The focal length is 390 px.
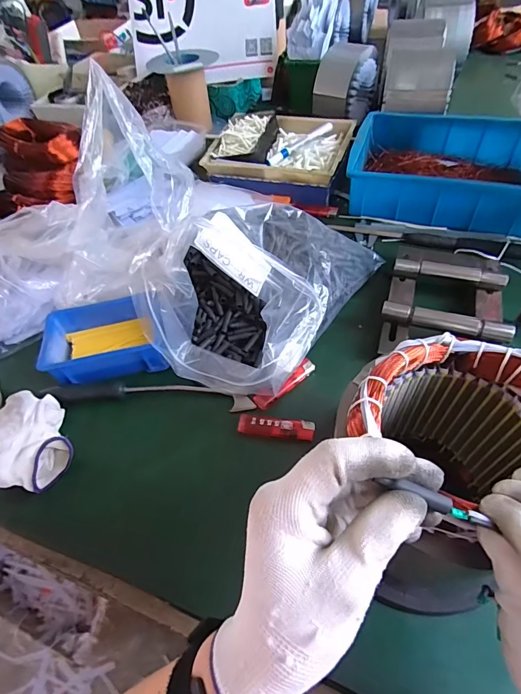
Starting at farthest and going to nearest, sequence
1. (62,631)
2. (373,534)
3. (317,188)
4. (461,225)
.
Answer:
1. (62,631)
2. (317,188)
3. (461,225)
4. (373,534)

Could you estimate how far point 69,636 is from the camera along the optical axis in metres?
0.82

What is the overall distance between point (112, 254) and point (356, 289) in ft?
1.20

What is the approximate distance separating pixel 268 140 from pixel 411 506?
74.9 cm

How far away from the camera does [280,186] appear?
27.28 inches

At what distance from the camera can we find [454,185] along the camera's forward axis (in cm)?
57.5

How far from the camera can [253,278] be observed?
0.48m

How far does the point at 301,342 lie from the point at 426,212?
0.35m

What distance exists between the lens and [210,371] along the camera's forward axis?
474 mm

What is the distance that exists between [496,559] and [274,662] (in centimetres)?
11.6

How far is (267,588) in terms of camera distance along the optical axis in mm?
169

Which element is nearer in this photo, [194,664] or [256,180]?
[194,664]

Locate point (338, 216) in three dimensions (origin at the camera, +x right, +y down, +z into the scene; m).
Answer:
(0.134, -0.225, 0.674)

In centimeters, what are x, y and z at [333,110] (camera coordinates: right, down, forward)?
(14.8, -47.8, 79.0)

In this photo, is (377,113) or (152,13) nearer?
(377,113)

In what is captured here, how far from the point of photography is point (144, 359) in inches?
18.77

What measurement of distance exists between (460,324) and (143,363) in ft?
1.25

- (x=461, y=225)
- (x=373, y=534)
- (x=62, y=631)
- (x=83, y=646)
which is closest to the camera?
(x=373, y=534)

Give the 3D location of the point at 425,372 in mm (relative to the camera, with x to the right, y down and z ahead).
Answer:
(125, 19, 297)

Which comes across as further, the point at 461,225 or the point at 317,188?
the point at 317,188

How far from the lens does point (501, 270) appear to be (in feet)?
1.75

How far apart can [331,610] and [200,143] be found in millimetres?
887

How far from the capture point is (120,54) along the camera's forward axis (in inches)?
51.66
